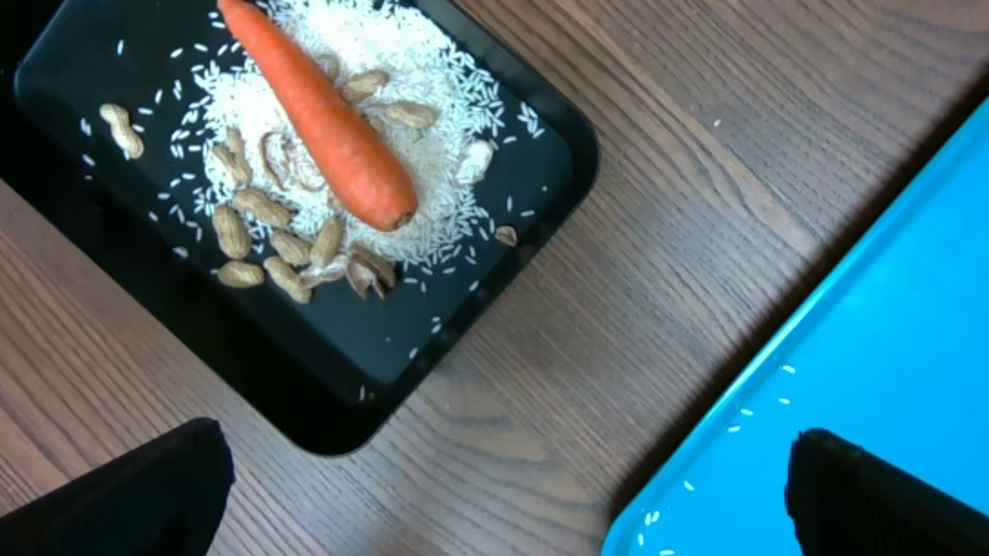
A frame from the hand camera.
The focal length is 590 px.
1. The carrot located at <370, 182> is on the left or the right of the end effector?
left
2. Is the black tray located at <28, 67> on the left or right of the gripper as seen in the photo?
left
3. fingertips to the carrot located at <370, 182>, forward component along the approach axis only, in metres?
about 0.153 metres
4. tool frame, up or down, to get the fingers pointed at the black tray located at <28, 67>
up
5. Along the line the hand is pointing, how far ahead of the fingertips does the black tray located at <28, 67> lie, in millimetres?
about 226 millimetres
